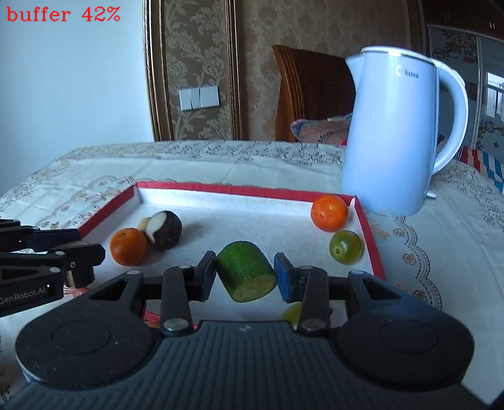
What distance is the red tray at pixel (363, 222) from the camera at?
Approx. 23.3 cm.
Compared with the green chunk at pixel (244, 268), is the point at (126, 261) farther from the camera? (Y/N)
Y.
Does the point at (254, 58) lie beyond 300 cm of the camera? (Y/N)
N.
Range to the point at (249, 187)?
Approx. 30.3 cm.
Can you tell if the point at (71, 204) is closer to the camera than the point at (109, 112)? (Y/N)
Y.
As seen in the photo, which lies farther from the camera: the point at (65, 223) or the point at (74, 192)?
The point at (74, 192).
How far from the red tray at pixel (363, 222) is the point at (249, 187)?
Approx. 14.7 cm.
